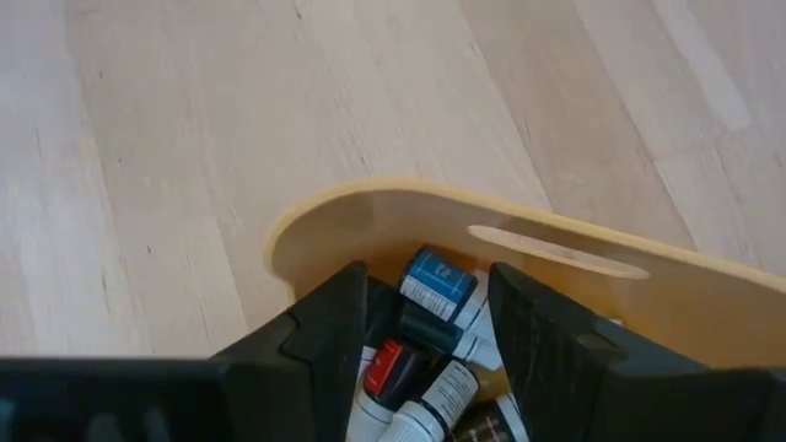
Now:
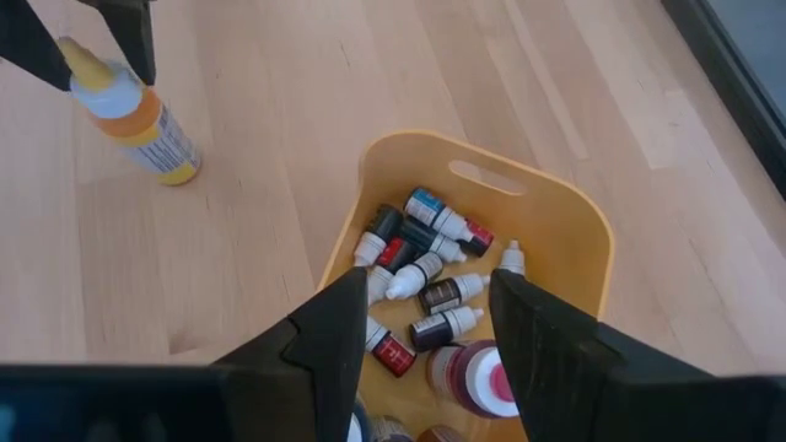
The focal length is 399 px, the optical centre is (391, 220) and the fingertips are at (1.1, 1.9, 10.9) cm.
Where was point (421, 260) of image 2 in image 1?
[437, 390]
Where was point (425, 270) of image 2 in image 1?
[444, 416]
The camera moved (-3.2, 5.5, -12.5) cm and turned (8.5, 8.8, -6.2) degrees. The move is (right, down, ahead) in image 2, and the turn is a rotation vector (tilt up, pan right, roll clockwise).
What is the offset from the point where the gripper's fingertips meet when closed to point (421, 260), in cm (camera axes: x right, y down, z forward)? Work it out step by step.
Match in image 1: (437, 390)
Lens distortion: small
With the camera's turn undone = (437, 390) rotated by (-8.5, -8.8, 6.2) degrees = (353, 466)
Parallax in y = 466 - 260 = 206 px
Pixels from centre = 466 - 220 = 246 px
Depth = (focal length · move down - pixels from centre · move ahead) / parallax = (399 · 5.5 - 246 · (-12.5)) / 206 = (2194.5 - (-3075)) / 206 = 5269.5 / 206 = 25.6 cm
Right of the camera = (x - centre x) · depth / focal length = (421 - 391) · 25.6 / 399 = 1.9 cm
Down from the camera = (y - centre y) · depth / focal length = (260 - 220) · 25.6 / 399 = 2.6 cm
Offset = (right, down, depth) - fingertips = (1.9, 2.6, 25.6) - (1.1, 1.9, 10.9) = (0.8, 0.7, 14.7) cm
Between the fingers? no
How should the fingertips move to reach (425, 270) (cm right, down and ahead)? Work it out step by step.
Match in image 1: (444, 416)
Lens distortion: small
With the camera's turn undone = (444, 416) rotated by (-8.5, -8.8, 6.2) degrees = (358, 496)
Parallax in y = 496 - 270 = 226 px
Pixels from centre = 496 - 220 = 276 px
Depth = (focal length · move down - pixels from centre · move ahead) / parallax = (399 · 5.5 - 276 · (-12.5)) / 226 = (2194.5 - (-3450)) / 226 = 5644.5 / 226 = 25.0 cm
Right of the camera = (x - centre x) · depth / focal length = (425 - 391) · 25.0 / 399 = 2.1 cm
Down from the camera = (y - centre y) · depth / focal length = (270 - 220) · 25.0 / 399 = 3.1 cm
Offset = (right, down, depth) - fingertips = (2.1, 3.1, 25.0) - (1.1, 1.9, 10.9) = (1.0, 1.2, 14.1) cm
Between the fingers? no
